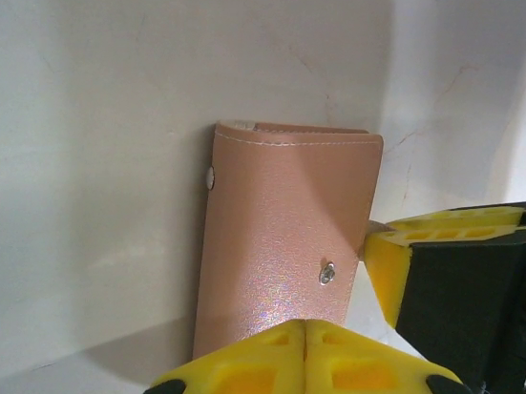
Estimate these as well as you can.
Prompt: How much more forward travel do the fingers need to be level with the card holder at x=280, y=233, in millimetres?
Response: 30 millimetres.

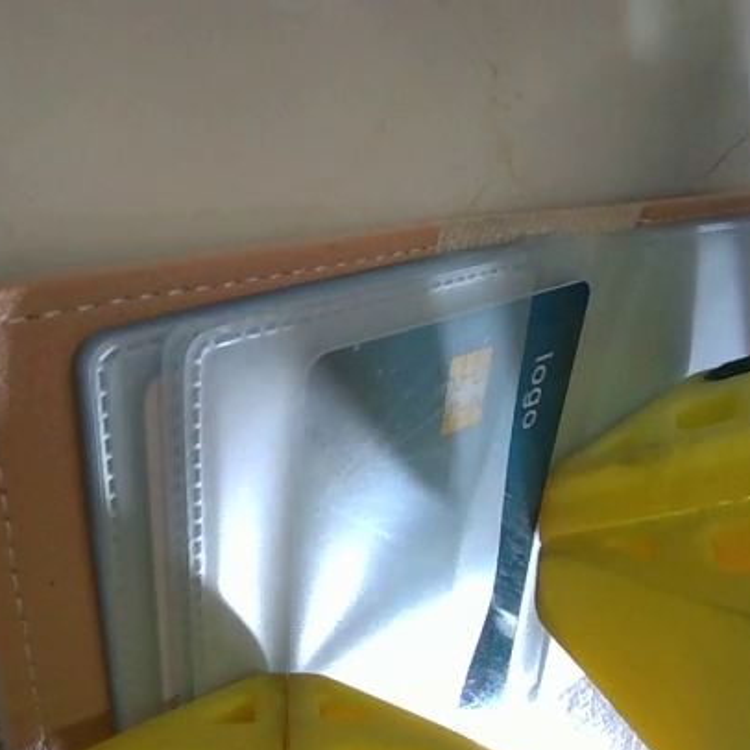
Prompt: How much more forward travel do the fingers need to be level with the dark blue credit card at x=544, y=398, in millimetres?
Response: 32 millimetres.

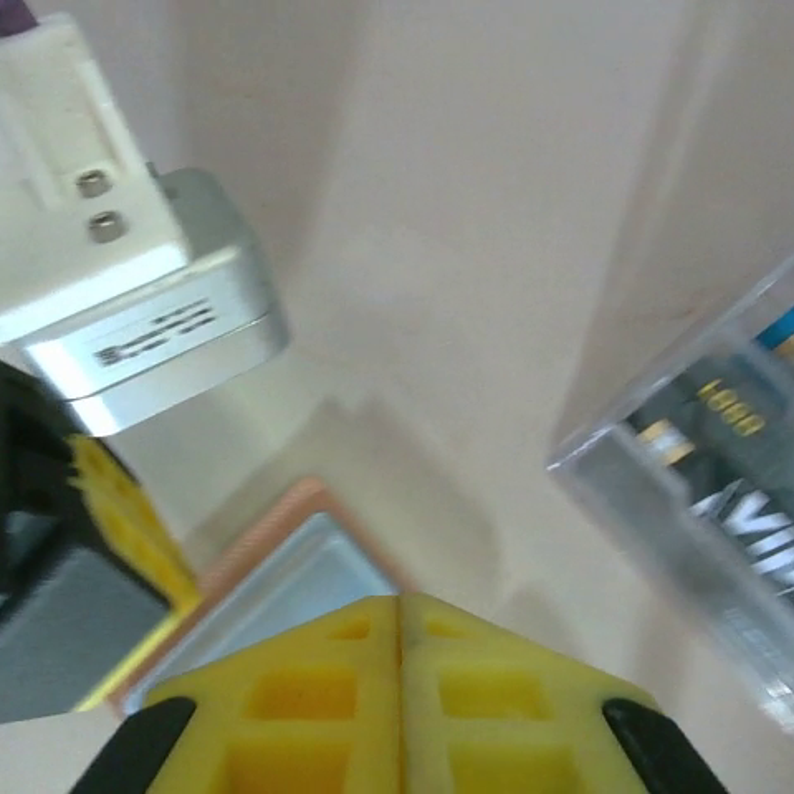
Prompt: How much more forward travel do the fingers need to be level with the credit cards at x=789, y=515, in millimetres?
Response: 55 millimetres.

